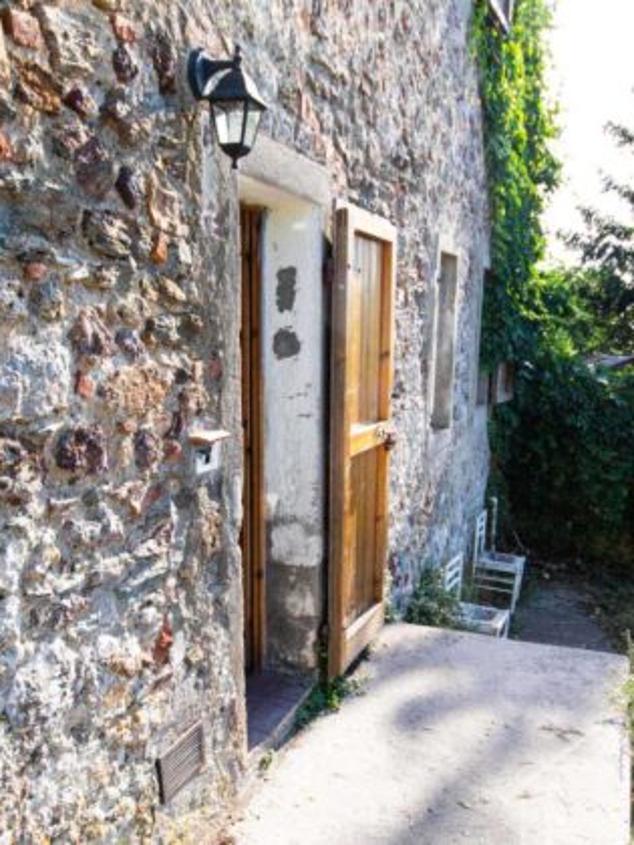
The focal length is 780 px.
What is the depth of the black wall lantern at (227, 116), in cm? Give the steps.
Edge pixels: (196, 49), (247, 156)
Physical span ≈ 31.1 cm
Apparent span = √((247 - 196)² + (156 - 49)²) = 119 px
Distance from the camera = focal length × physical span / apparent span = 780 × 31.1 / 119 = 203.8 cm
